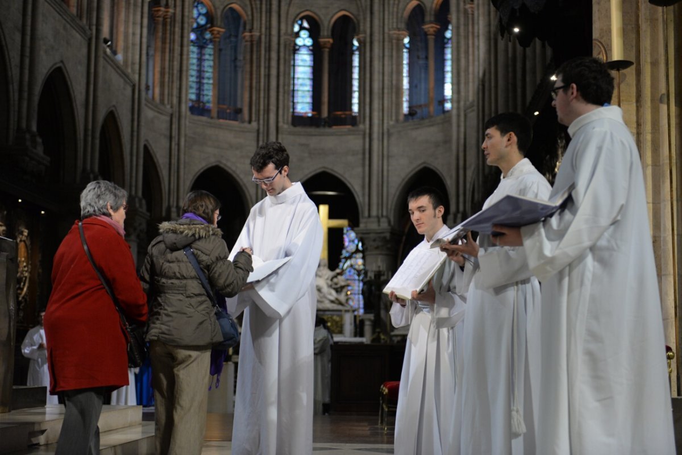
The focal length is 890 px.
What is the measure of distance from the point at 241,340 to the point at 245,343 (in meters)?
0.03

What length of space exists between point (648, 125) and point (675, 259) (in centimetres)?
91

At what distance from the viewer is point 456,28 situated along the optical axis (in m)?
23.8

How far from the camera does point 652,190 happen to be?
18.9 feet

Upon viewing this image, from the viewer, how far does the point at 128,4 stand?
21984mm

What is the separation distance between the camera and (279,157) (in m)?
4.99

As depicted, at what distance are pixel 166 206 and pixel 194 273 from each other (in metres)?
20.0

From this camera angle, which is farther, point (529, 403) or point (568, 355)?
point (529, 403)

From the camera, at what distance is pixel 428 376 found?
535 cm

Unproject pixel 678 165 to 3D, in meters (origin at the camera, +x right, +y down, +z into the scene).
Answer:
(2.20, -0.40, 5.76)

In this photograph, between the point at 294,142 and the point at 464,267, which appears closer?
the point at 464,267

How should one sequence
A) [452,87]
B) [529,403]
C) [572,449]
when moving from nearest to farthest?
[572,449]
[529,403]
[452,87]

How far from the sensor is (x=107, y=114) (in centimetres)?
2012

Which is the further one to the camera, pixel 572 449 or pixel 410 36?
pixel 410 36

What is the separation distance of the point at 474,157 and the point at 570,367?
20.0m

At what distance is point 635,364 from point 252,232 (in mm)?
2688

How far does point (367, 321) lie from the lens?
70.1 feet

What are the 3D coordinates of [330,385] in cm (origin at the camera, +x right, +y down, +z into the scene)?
(-18, 270, 1514)

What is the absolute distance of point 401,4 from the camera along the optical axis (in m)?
25.5

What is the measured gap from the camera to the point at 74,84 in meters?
18.3

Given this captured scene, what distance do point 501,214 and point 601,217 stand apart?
35 cm

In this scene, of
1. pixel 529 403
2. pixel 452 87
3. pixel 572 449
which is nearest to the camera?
pixel 572 449

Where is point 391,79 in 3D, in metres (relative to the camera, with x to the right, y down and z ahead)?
(1.46, -4.22, 25.38)
